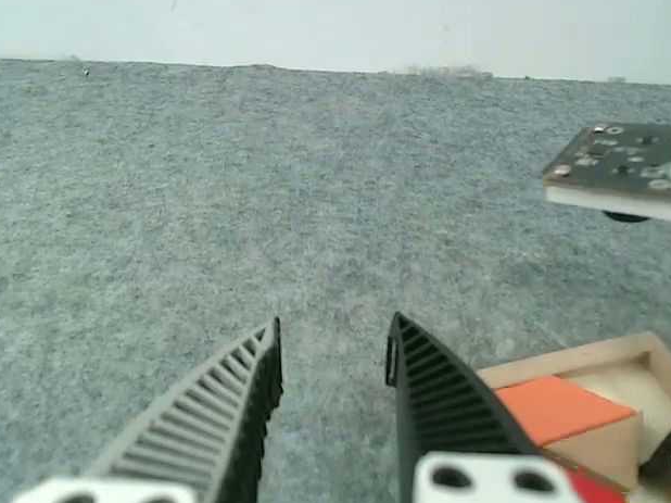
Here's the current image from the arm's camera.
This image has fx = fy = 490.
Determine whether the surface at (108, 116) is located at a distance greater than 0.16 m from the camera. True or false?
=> true
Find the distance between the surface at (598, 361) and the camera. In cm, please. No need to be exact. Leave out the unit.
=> 20
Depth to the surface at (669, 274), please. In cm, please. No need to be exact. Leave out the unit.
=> 24
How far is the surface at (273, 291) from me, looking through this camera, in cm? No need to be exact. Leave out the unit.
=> 22
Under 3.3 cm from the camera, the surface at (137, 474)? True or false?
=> false
